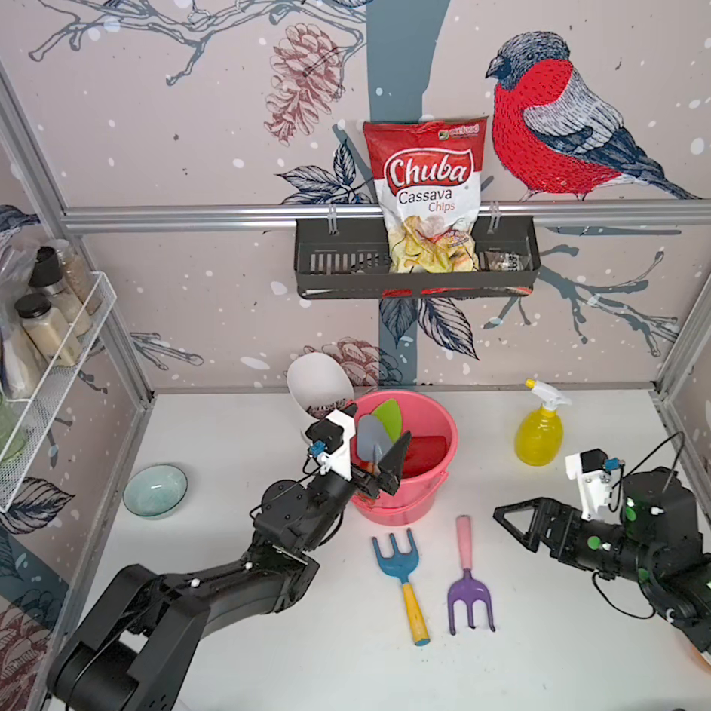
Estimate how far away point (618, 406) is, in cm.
121.9
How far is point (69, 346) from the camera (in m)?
0.814
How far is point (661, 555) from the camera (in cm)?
55.9
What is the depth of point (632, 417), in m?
1.204
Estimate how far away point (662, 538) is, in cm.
56.1
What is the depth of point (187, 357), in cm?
122.2
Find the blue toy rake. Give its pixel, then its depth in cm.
(403, 566), 93.6 cm
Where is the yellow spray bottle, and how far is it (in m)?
(538, 436), 1.113 m
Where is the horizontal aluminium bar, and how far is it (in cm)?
(292, 219), 92.8 cm
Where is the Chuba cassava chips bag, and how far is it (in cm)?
(428, 176), 81.7 cm
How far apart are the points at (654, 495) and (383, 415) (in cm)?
52.2
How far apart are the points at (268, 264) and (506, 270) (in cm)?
43.7
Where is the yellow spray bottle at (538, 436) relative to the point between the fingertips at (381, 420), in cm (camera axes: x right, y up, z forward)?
32.2, -2.4, 33.5
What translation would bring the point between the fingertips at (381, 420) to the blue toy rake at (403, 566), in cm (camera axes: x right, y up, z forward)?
3.8, -24.6, 15.8
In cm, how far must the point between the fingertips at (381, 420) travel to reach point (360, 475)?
9.9
